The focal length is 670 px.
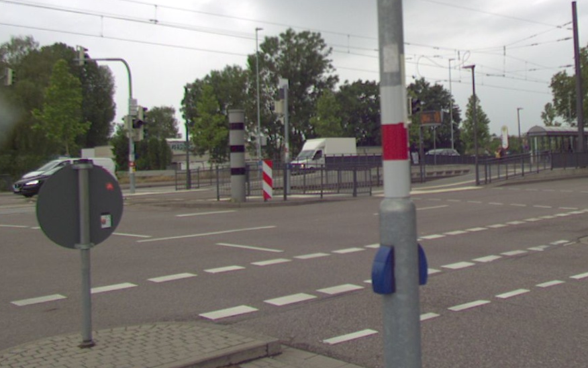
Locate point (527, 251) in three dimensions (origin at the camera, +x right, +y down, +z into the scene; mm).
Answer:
(3423, 966, 9533)

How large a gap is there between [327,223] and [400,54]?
95.3 feet

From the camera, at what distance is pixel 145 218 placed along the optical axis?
16464 millimetres

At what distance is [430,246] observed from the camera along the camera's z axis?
10475mm

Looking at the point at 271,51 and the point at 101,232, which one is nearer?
the point at 101,232

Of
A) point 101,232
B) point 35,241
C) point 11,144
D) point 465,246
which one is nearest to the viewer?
point 465,246

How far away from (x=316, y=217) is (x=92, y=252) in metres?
5.77

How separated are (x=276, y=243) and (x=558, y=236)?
4887mm

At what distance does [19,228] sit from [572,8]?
1141 inches

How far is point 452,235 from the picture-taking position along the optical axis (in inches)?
460

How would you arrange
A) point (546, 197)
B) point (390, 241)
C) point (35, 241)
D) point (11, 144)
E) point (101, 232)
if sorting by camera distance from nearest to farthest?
point (390, 241) < point (35, 241) < point (101, 232) < point (546, 197) < point (11, 144)

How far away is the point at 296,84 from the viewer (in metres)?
76.2

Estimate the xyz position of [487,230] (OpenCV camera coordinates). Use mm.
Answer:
(3697, 855, 12452)

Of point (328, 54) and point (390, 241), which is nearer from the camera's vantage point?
point (390, 241)

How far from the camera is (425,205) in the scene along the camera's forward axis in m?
18.3

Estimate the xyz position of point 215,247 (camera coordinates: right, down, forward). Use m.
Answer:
(-1.21, 0.98, 11.15)

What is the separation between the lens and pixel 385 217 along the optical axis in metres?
15.0

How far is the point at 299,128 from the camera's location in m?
74.9

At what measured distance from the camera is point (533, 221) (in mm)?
13714

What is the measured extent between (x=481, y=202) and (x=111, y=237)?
418 inches

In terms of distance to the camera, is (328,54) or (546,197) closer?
(546,197)

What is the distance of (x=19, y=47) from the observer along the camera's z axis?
7097cm

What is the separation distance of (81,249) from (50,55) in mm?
67586
